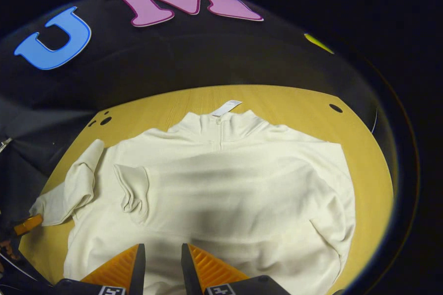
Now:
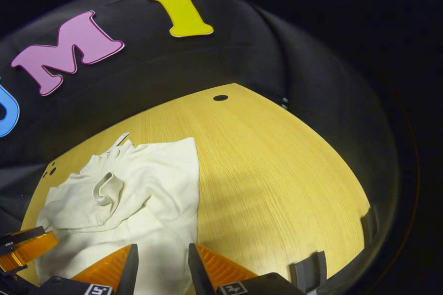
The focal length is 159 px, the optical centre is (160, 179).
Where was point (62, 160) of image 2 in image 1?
[123, 110]
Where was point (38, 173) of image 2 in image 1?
[82, 120]
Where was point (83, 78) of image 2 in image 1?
[200, 24]
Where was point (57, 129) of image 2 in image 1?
[133, 70]
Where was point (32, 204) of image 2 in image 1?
[68, 157]
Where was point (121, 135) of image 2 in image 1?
[227, 101]
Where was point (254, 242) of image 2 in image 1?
out of view
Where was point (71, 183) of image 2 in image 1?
[149, 143]
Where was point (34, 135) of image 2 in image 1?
[96, 72]
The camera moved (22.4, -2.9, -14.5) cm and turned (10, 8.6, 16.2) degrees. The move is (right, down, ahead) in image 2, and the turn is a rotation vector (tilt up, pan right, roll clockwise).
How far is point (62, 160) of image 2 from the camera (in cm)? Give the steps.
Same point in image 1: (123, 110)
Lens distortion: too large to triangulate
Estimated depth ≈ 75.2 cm
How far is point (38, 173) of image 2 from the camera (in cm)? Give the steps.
Same point in image 1: (82, 120)
Lens distortion: too large to triangulate
Estimated depth ≈ 81.3 cm
